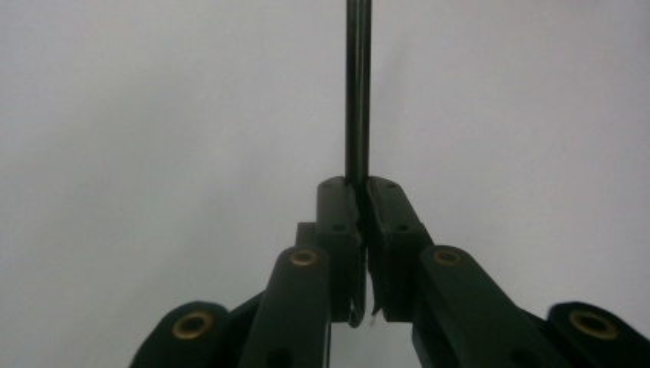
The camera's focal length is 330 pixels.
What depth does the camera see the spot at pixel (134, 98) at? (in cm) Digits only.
18.2

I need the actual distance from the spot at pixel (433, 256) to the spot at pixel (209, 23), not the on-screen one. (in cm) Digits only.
21.4

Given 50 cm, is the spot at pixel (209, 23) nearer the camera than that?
Yes.

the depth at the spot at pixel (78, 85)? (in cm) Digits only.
18.1

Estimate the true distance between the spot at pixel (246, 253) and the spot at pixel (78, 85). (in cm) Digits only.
13.4

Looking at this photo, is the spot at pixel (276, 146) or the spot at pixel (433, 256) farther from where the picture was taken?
spot at pixel (276, 146)

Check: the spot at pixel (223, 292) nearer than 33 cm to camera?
Yes.

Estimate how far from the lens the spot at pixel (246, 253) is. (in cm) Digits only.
15.5

